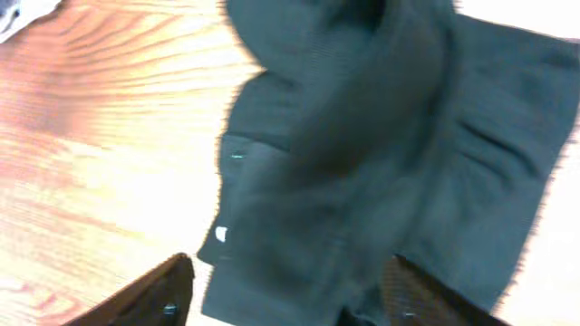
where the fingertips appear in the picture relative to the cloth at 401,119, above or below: below
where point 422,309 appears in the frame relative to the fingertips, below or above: below
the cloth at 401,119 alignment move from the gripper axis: 2.8 inches to the right and 0.8 inches up
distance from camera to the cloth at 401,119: 7.2 inches
